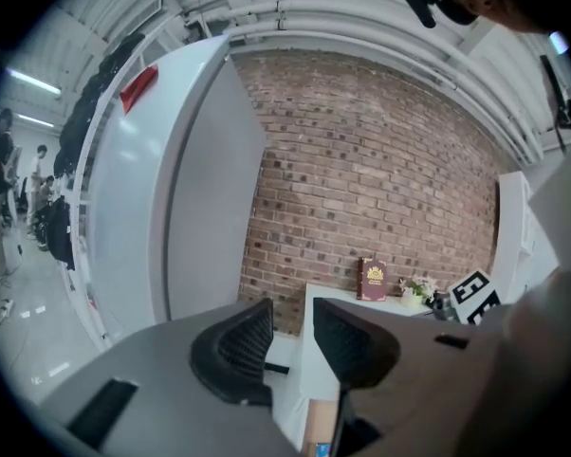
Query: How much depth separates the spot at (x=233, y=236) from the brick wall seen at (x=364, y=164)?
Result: 0.113 meters.
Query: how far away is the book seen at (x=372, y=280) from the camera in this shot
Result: 0.649 meters.
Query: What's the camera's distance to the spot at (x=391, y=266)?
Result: 0.717 meters.
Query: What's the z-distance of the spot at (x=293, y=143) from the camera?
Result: 0.760 meters.
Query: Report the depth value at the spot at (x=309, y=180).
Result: 0.760 meters.
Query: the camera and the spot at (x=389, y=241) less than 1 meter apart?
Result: Yes.
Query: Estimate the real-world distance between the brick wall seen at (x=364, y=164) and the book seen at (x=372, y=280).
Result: 0.644 meters.
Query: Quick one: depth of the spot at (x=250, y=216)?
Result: 0.812 meters.
